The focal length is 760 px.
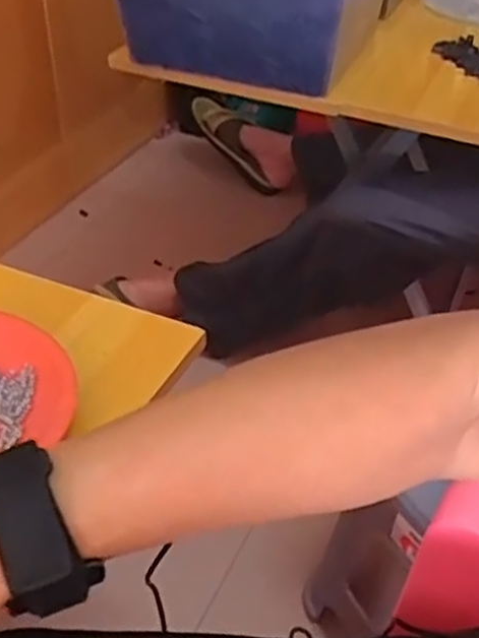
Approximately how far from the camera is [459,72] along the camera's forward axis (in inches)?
37.59

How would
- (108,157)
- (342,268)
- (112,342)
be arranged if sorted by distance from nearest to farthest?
(112,342) → (342,268) → (108,157)

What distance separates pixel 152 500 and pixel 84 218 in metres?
1.430

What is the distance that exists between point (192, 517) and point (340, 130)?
0.892m

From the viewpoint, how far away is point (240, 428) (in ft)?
0.913

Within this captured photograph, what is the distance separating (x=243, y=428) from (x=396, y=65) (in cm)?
94.1

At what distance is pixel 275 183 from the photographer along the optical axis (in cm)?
167.8

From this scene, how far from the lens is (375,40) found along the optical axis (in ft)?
3.581

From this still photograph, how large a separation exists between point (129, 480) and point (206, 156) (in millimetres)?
1534

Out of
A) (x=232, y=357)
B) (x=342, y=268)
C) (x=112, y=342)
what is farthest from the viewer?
(x=232, y=357)

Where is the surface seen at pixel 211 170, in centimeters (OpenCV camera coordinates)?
(-6.3, -33.5, 173.5)

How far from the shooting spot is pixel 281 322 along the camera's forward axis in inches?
47.70

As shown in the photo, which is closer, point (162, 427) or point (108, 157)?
point (162, 427)

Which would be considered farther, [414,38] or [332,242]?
[414,38]

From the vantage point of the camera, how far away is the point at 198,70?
90.8 centimetres

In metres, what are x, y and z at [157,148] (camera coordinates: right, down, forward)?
(-0.185, -0.385, 1.749)

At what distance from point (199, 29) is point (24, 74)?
710mm

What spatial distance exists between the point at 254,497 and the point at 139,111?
1.724m

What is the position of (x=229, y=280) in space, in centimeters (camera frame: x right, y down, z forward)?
(-1.5, -5.9, 118.6)

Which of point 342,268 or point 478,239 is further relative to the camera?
point 342,268

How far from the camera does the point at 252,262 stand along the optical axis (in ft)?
3.725

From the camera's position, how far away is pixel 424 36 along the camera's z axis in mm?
1109

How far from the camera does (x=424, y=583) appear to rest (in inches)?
17.90
